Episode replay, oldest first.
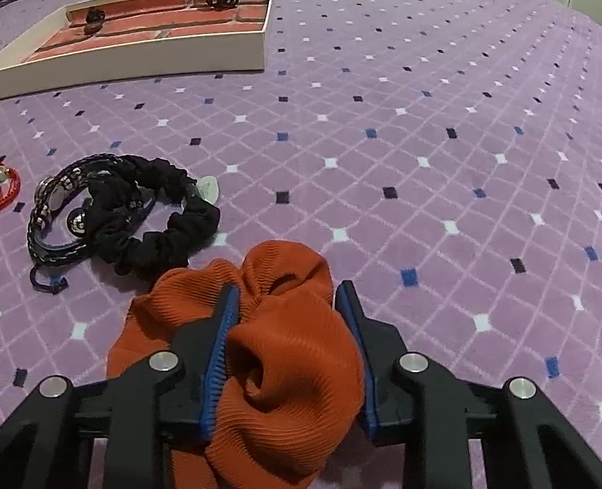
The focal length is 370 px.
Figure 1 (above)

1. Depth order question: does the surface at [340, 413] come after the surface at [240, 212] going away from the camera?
no
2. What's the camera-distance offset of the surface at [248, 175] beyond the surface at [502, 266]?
4.1cm
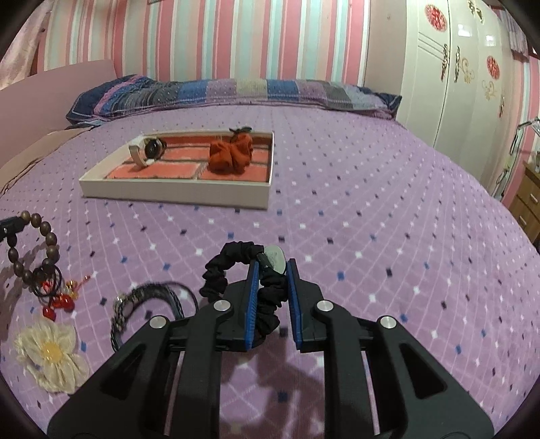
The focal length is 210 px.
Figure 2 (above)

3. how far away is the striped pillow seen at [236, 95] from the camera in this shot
95.2cm
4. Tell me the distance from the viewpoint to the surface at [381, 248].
20.5cm
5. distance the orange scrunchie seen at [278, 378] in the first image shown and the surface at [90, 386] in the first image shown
4.4cm
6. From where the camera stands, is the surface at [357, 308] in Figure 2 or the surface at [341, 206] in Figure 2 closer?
the surface at [357, 308] in Figure 2
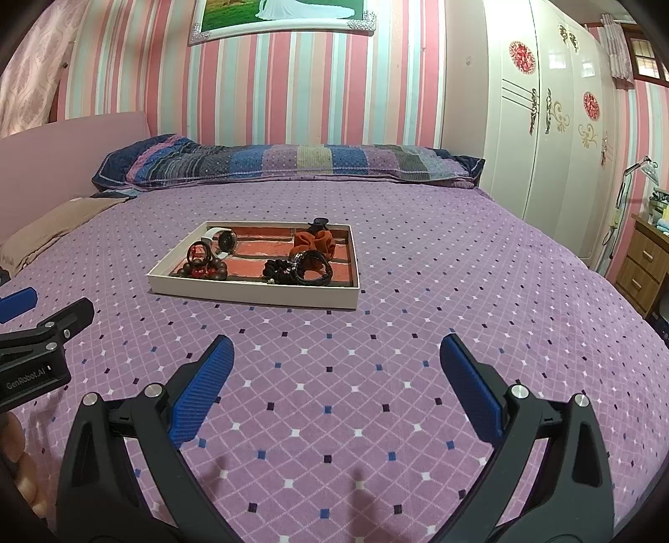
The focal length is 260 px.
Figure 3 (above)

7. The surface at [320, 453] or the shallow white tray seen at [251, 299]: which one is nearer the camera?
the surface at [320, 453]
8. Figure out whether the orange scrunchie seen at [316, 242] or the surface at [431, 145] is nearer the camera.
the orange scrunchie seen at [316, 242]
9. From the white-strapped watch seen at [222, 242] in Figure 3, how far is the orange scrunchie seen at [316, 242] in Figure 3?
18.8cm
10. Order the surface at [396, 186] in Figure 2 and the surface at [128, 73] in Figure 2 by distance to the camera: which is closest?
the surface at [396, 186] in Figure 2
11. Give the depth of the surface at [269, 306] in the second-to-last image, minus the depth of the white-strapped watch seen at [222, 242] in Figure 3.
-36.3cm
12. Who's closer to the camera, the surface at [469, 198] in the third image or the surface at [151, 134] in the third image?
the surface at [469, 198] in the third image
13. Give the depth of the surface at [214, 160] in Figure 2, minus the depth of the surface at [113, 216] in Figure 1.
18.4cm
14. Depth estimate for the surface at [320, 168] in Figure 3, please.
112.6cm
